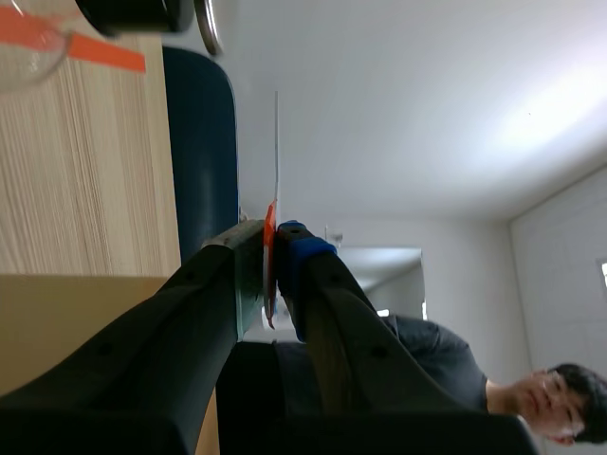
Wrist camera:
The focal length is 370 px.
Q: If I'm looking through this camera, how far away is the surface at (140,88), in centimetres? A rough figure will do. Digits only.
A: 41
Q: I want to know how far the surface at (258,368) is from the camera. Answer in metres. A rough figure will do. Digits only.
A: 1.22
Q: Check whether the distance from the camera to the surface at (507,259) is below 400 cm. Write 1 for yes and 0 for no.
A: 1
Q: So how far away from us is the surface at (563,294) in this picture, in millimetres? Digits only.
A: 2244
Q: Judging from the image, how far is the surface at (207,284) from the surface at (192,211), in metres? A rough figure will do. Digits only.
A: 0.53
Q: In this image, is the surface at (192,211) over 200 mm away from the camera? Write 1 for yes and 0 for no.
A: 1
